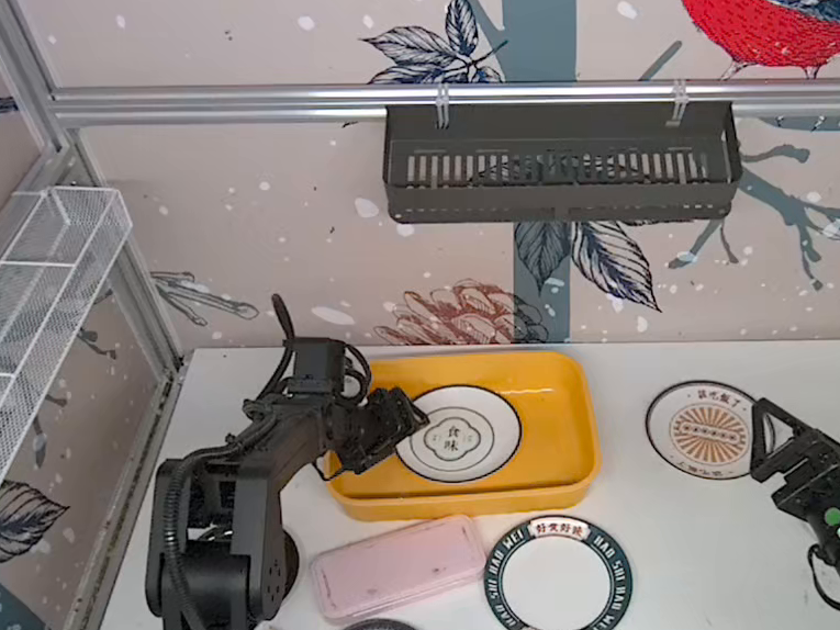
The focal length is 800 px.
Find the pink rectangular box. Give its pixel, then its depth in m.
(426, 559), 0.979 m
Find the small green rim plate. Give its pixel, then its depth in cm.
(555, 580), 97.4 cm
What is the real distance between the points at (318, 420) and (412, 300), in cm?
43.3
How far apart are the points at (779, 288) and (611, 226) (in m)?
0.284
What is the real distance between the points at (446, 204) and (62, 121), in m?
0.467
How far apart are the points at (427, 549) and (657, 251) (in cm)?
53.6
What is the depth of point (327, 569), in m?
0.962
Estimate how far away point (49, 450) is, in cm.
97.4
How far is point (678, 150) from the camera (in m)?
0.956
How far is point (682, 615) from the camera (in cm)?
94.5
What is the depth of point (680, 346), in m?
1.248
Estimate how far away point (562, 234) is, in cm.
112.8
